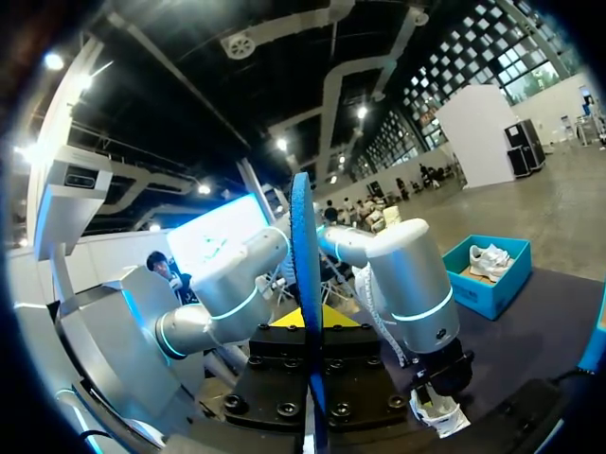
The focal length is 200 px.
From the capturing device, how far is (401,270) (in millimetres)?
215

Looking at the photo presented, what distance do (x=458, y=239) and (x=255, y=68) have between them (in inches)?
221.84

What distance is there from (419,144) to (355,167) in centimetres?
272.0

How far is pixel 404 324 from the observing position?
0.745 ft

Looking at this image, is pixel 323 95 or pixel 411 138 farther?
pixel 411 138

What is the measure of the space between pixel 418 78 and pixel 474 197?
15.066ft

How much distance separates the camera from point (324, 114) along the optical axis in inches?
225.05

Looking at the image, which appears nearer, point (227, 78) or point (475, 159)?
point (227, 78)

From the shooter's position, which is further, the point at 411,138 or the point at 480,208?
the point at 411,138

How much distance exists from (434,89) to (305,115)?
4548mm

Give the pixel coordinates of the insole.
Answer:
(305, 274)

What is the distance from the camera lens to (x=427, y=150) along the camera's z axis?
20.440 ft

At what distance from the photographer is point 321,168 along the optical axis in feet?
23.19

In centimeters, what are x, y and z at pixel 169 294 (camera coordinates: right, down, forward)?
(-41.8, 17.6, 43.2)

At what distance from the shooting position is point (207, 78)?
3019 millimetres

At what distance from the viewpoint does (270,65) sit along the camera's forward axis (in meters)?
3.51

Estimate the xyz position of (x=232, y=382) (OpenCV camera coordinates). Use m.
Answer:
(-0.760, 1.361, 1.304)

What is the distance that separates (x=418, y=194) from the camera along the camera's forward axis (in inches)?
264.49
